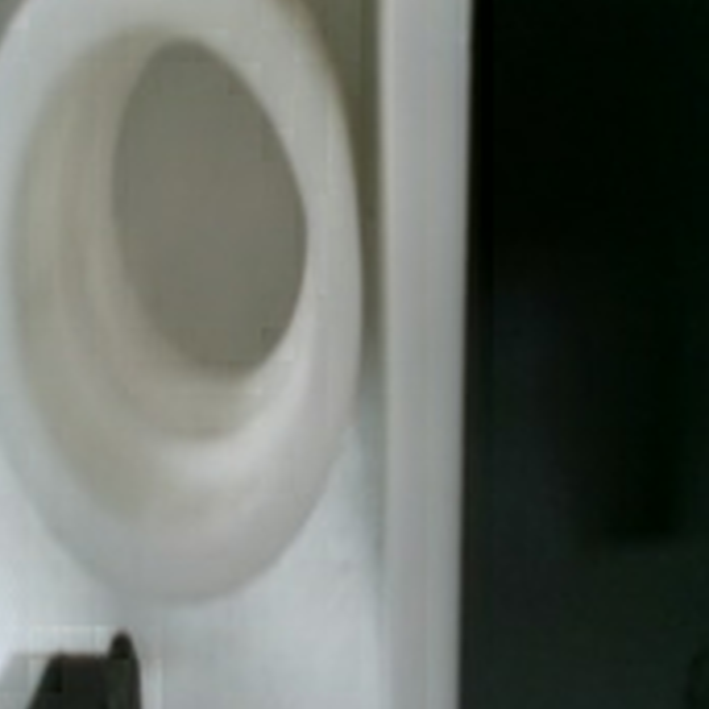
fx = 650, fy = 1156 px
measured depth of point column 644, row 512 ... 9.6 cm
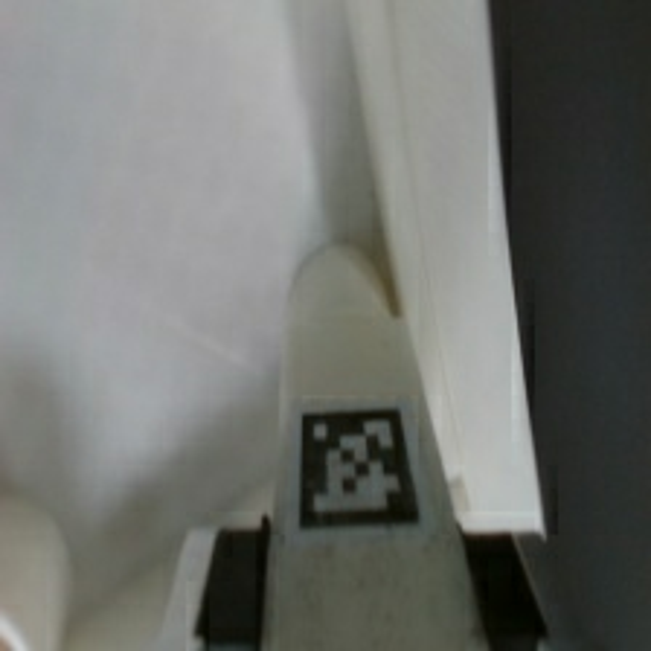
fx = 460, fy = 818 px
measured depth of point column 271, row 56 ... 12.4 cm
